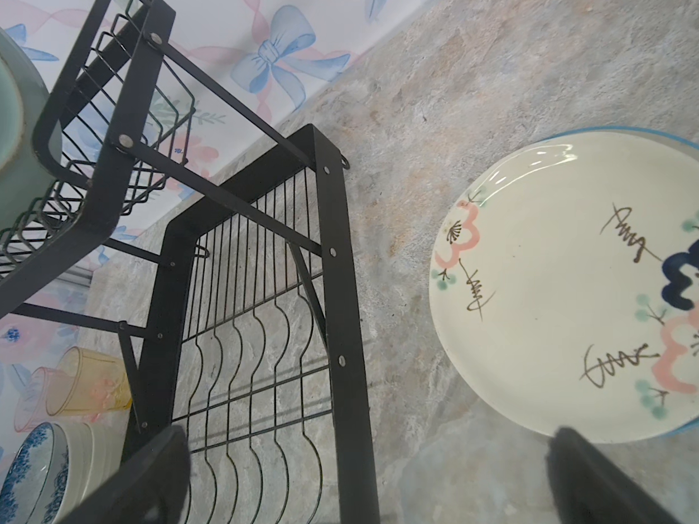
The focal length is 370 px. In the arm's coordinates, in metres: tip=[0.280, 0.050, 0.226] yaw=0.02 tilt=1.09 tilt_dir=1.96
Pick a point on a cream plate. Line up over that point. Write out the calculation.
Cream plate: pixel (611, 290)
Where the gripper would land: (546, 452)
Error right in the picture ≈ 0.063 m
Error up in the picture ≈ 0.089 m
Picture right, in the arm's axes = (cos(yaw), sin(yaw)) = (cos(0.02), sin(0.02)) = (1.000, 0.020)
Picture up, in the arm's axes = (-sin(yaw), cos(yaw)) = (-0.020, 1.000)
Move = error right · picture right + error up · picture up = 0.063 · (1.000, 0.020) + 0.089 · (-0.020, 1.000) = (0.061, 0.090) m
New position = tip + move = (0.280, 0.050) + (0.061, 0.090) = (0.341, 0.140) m
Length of the move = √(0.061² + 0.090²) = 0.109 m
Lined up before moving (within 0.02 m)? 0.109 ≥ 0.02, so no
